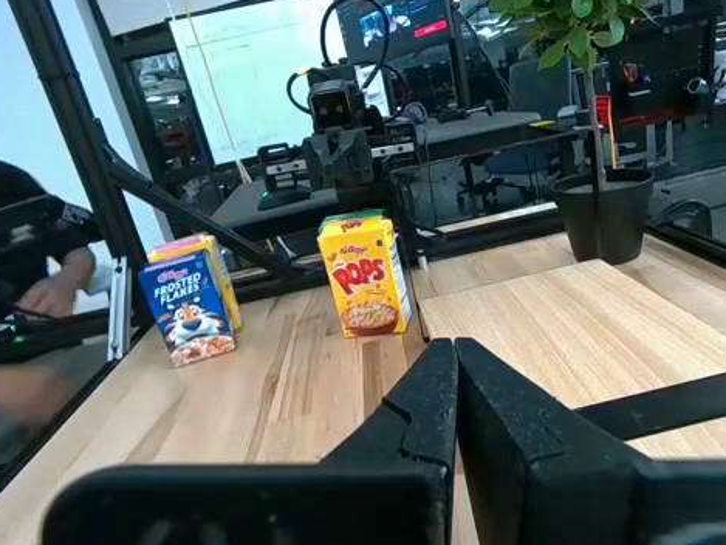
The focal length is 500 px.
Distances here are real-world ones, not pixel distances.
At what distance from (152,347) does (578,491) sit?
71.7 centimetres

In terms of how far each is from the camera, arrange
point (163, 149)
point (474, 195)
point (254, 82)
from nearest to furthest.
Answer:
point (254, 82), point (163, 149), point (474, 195)

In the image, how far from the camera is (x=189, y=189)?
3833mm

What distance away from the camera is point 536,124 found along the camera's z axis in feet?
3.68

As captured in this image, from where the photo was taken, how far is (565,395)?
12.74 inches

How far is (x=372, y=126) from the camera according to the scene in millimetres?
604

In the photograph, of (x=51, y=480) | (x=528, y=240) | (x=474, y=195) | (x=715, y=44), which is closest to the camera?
(x=51, y=480)

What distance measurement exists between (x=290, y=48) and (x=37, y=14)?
2.87m

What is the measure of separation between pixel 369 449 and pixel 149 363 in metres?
0.65

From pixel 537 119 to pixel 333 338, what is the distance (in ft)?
2.73

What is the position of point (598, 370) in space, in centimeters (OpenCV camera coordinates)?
(16.5, 6.9, 33.8)

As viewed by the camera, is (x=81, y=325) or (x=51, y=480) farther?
(x=81, y=325)

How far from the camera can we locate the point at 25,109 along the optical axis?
8.831 ft

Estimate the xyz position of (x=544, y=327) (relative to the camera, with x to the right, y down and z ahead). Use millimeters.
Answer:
(152, 46, 409)

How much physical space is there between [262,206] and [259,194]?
240mm

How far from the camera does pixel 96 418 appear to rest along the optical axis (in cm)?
54.6

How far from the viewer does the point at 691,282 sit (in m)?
0.51

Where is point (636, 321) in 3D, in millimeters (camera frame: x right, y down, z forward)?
(219, 39, 382)

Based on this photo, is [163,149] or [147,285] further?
[163,149]

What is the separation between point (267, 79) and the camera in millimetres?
3363

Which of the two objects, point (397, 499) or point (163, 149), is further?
point (163, 149)

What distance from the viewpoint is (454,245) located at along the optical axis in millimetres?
776

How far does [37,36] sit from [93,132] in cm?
11.9
